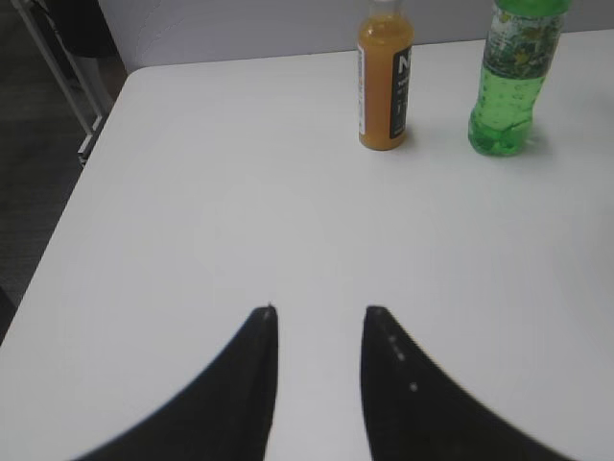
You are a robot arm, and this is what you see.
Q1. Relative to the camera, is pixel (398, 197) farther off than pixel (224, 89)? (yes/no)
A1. No

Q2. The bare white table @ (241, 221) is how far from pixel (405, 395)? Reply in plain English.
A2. Going straight from pixel (405, 395) to the bare white table @ (241, 221) covers 0.370m.

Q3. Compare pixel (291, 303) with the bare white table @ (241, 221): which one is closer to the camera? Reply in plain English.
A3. Of the two, pixel (291, 303) and the bare white table @ (241, 221), the one nearest the camera is pixel (291, 303).

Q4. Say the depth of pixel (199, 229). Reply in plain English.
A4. From the lens, pixel (199, 229) is about 0.435m away.

